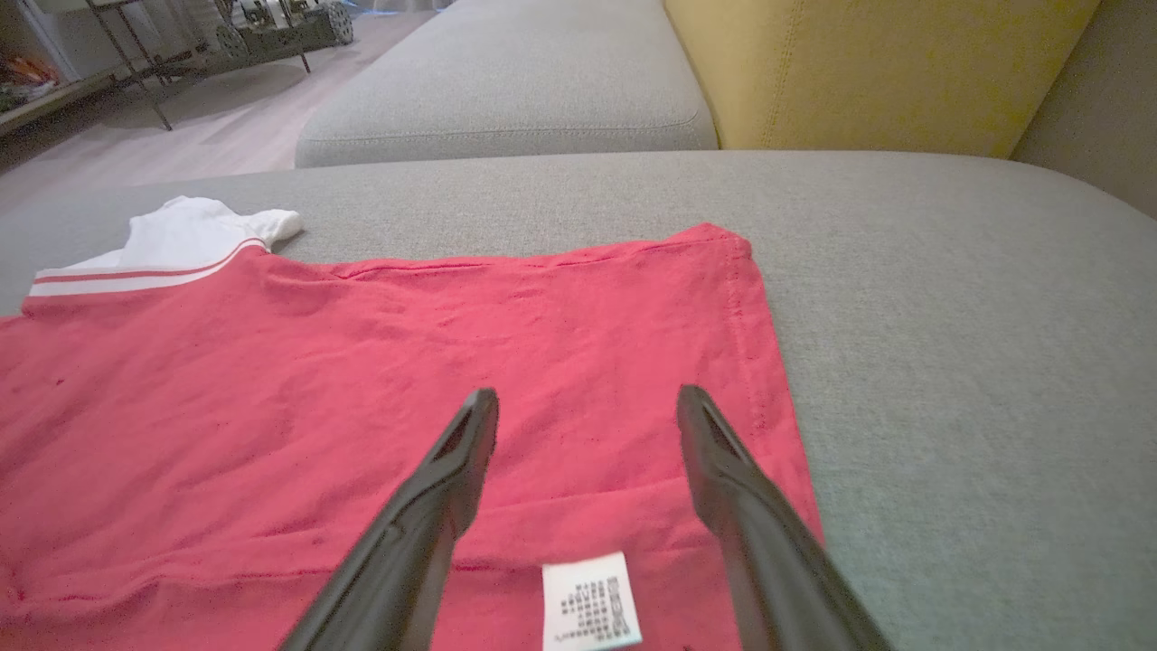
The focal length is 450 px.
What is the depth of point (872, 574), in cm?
14.0
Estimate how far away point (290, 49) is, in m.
2.104
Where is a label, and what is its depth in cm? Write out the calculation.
Position in the image: (590, 602)
Opposite edges: (544, 613), (633, 598)
Size in the image = sqrt((633 - 544)^2 + (613 - 598)^2) = 90 px
True size: about 2.6 cm
Depth = focal length * true size / size in the image = 450 * 2.6 / 90 = 13.0 cm
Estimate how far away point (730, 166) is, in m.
0.337
